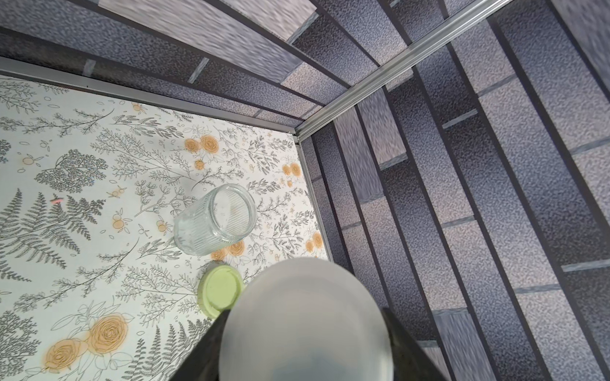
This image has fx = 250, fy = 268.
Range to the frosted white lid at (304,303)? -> It's 3.4 in away.
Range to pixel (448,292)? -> It's 23.4 in away.
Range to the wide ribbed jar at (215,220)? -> It's 12.7 in away.
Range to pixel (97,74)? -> It's 15.9 in away.
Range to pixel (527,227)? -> It's 19.7 in away.
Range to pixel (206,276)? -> It's 16.4 in away.
